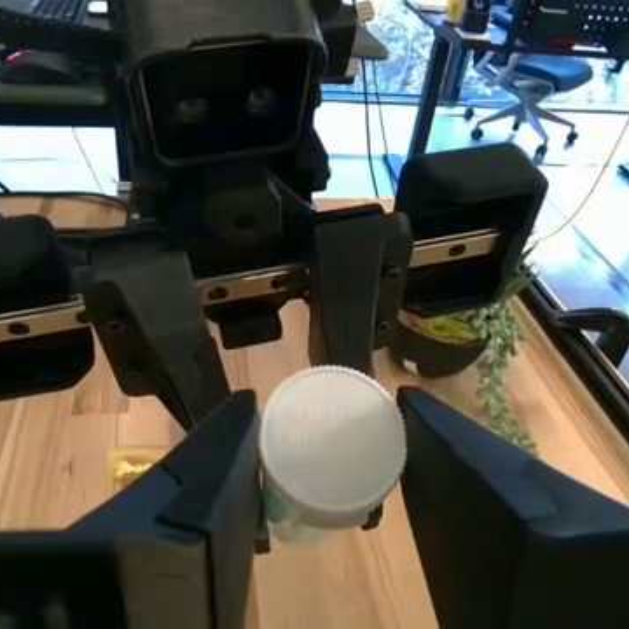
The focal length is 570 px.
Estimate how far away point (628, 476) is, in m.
0.443
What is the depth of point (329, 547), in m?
0.377
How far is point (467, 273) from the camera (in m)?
0.205
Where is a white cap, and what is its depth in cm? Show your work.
Position in the image: (324, 435)
Edge pixels: (324, 365), (339, 529)
Size in pixels = √((339 - 324)² + (529 - 365)²) = 165 px
Real size ≈ 2.8 cm
Distance from the camera = focal length × real size / size in pixels = 570 × 2.8 / 165 = 9.7 cm
